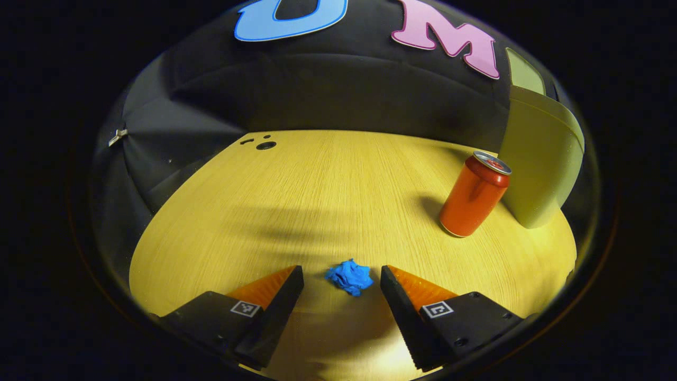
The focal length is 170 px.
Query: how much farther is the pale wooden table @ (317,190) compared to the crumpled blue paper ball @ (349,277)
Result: The pale wooden table @ (317,190) is farther by 12.0 cm.
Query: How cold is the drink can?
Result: I can't tell how cold the can is from a photo.
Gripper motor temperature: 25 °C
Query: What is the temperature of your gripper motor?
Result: My gripper motor is at 25 °C.
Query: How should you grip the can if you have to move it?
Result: I should grip it gently around its sides and keep it upright, so that I don't dent it or spill anything.
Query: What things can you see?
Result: A can, a crumpled blue item, a wooden table, large letters and a greenish bin-like object.
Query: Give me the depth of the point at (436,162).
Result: Its depth is about 35.1 cm.
